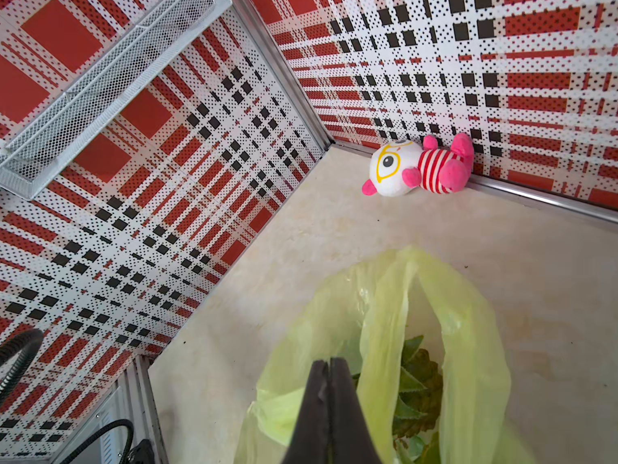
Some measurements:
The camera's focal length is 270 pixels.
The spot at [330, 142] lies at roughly 83.8 cm from the camera.
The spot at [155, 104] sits 57.3 cm from the camera.
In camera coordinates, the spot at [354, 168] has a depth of 67.3 cm.
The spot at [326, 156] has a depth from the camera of 76.2 cm.
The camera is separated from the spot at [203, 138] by 64.4 cm.
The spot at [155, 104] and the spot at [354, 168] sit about 44.5 cm from each other.
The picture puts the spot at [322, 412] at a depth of 7.1 cm.
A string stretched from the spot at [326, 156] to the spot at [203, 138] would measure 31.5 cm.
